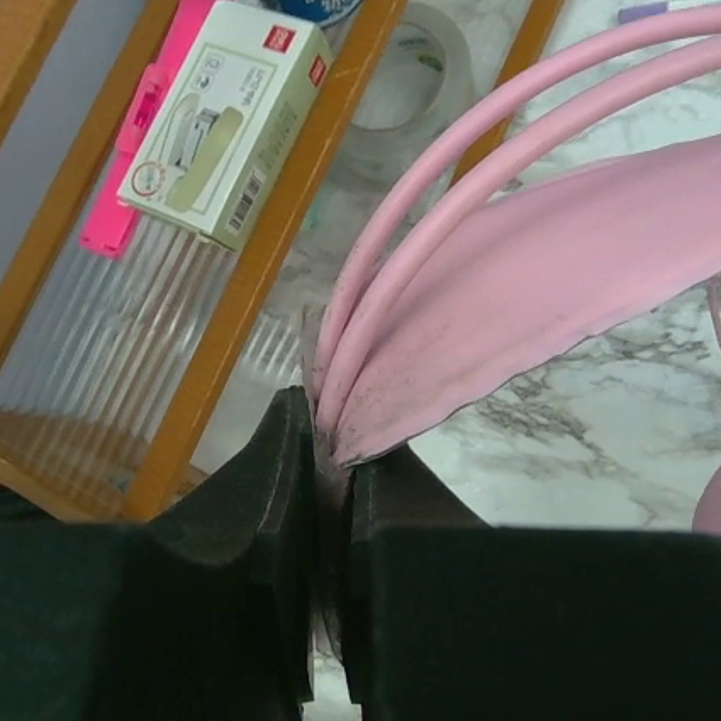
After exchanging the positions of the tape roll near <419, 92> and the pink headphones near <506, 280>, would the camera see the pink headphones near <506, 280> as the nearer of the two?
no
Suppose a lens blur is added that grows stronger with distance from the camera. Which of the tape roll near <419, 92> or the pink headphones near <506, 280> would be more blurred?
the tape roll
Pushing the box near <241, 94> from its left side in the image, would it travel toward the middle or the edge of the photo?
the middle
